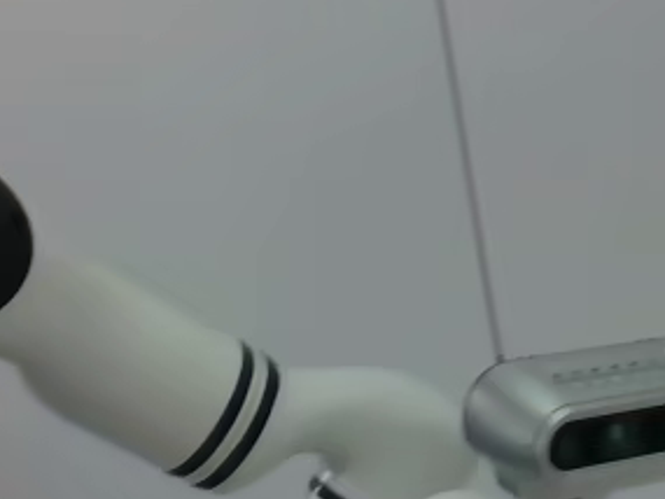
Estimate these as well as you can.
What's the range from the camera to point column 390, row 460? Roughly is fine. 577 millimetres
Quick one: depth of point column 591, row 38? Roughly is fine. 843 millimetres
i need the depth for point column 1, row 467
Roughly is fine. 829 millimetres
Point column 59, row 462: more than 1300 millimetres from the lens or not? no
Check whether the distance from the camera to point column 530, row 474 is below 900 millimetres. yes
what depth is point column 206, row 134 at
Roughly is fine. 836 millimetres
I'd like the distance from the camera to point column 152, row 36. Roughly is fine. 834 millimetres
